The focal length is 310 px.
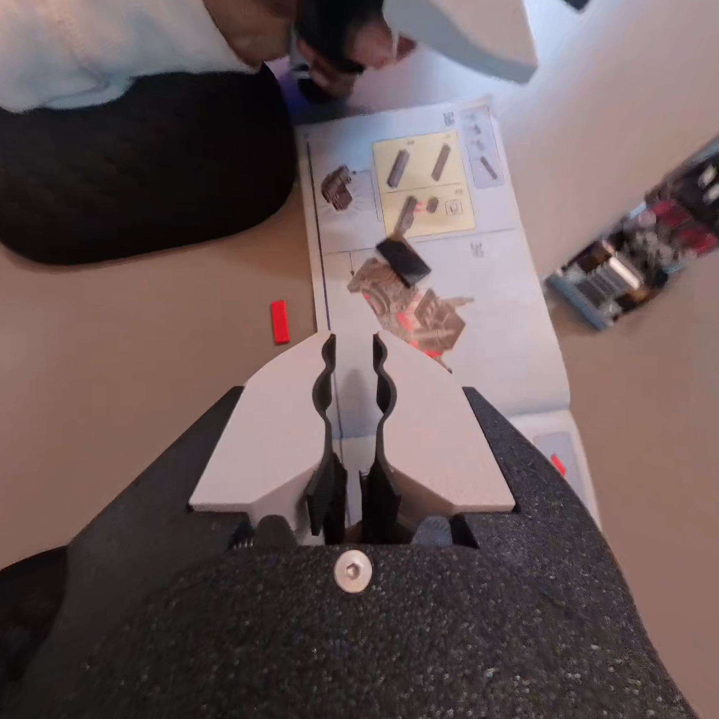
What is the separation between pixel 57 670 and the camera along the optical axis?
4.4 cm

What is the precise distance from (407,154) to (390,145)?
1.2 cm

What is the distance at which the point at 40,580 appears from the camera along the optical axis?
14.2 cm

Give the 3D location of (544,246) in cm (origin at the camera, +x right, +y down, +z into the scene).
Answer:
(10.7, -6.6, 18.1)

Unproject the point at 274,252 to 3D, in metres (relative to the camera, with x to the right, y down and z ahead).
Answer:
(-0.051, -0.064, 0.186)

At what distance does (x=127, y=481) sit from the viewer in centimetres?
16.6

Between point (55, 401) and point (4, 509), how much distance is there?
5.9 centimetres

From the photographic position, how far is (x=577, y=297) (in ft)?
0.55

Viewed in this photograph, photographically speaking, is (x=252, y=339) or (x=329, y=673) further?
(x=252, y=339)

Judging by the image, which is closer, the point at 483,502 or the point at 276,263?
the point at 483,502

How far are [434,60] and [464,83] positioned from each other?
1.03 inches

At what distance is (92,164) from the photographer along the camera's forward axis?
176mm

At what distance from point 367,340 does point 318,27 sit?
132 mm

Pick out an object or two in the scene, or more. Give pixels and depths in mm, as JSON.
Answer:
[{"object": "red tile", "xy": [279, 320], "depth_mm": 177}, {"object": "black cushion", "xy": [126, 170], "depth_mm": 175}, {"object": "black tile", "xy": [404, 261], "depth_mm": 180}, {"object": "open instruction booklet", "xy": [506, 331], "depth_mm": 172}]

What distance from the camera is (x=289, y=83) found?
205 millimetres

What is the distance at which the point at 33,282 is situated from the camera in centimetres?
18.7

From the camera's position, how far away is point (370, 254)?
0.18 m
